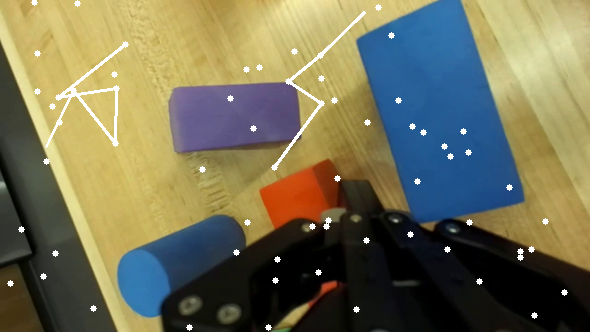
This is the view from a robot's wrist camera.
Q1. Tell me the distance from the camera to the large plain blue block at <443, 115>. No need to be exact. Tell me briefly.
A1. Close to 12 cm.

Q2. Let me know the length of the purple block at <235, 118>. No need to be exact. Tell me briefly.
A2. 8 cm or so.

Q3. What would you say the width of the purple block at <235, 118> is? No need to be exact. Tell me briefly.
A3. Maybe 4 cm.

